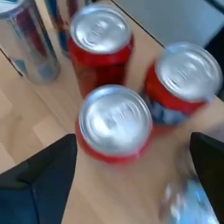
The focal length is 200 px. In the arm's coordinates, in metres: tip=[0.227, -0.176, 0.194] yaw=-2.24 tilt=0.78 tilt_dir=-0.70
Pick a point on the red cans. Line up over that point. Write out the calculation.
Red cans: pixel (114, 121)
Spot straight below the gripper: (127, 159)
Gap right in the image ≈ -0.010 m
Gap up in the image ≈ 0.027 m
Image right, in the arm's axes = (cos(yaw), sin(yaw)) = (cos(-2.24), sin(-2.24)) = (-0.620, -0.784)
Image up, in the arm's axes = (-sin(yaw), cos(yaw)) = (0.784, -0.620)
Move = gap right × image right + gap up × image up = -0.010 × (-0.620, -0.784) + 0.027 × (0.784, -0.620) = (0.027, -0.009) m
Goal = tip + move = (0.227, -0.176) + (0.027, -0.009) = (0.254, -0.185) m
Distance to move = √(0.027² + (-0.009)²) = 0.028 m
Lined up already (within 0.02 m)? 0.028 ≥ 0.02, so no
